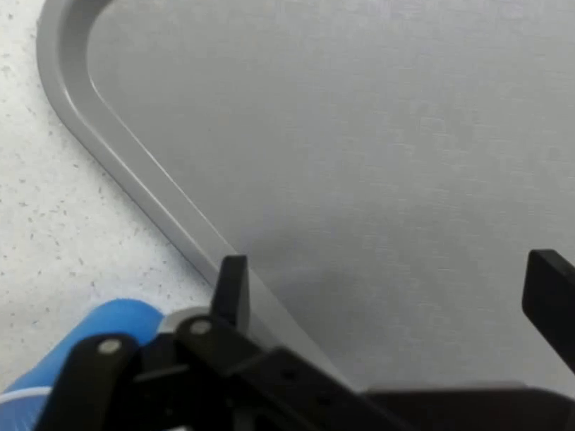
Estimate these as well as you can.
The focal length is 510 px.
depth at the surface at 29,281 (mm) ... 309
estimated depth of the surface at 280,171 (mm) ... 298
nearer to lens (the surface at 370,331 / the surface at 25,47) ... surface at 25,47
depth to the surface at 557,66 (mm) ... 291
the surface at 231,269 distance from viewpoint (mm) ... 148
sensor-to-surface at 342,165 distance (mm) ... 299
